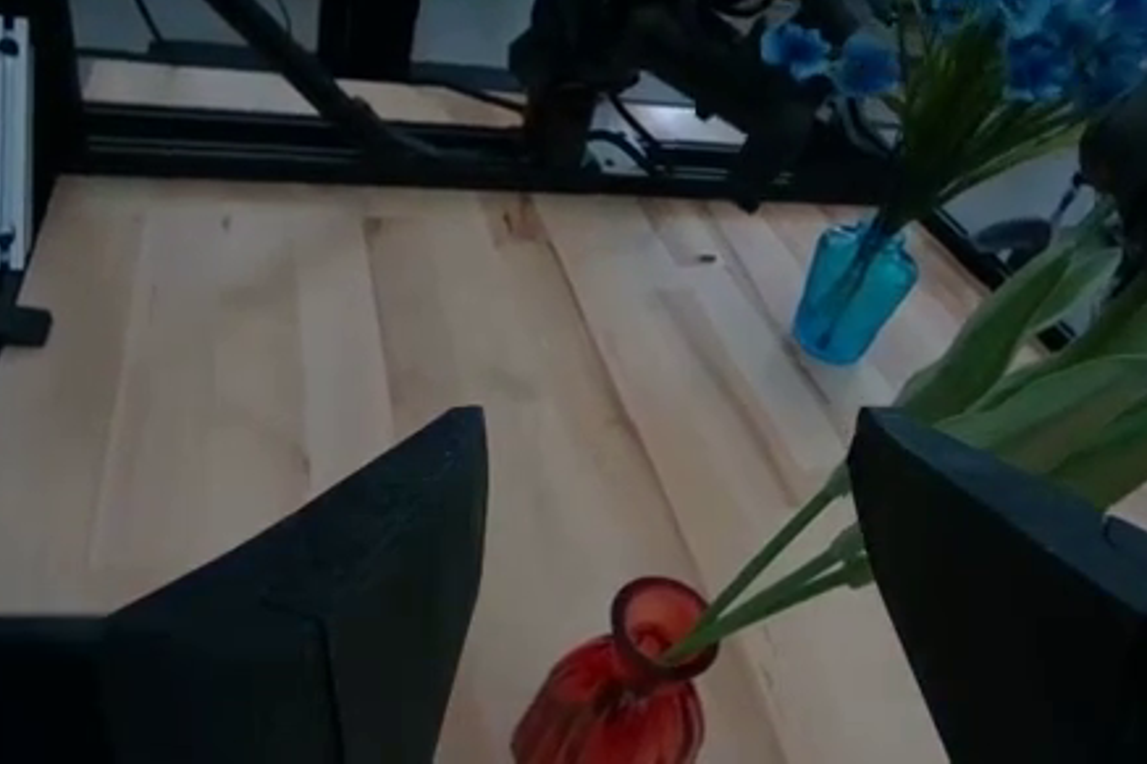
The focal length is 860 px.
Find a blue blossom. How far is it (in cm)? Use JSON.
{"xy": [791, 43], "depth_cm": 48.5}
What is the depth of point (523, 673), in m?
0.37
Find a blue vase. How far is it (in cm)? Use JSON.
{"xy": [856, 292], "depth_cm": 57.4}
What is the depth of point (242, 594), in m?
0.06
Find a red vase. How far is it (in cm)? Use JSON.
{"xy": [618, 707], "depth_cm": 28.7}
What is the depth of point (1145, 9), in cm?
41.1
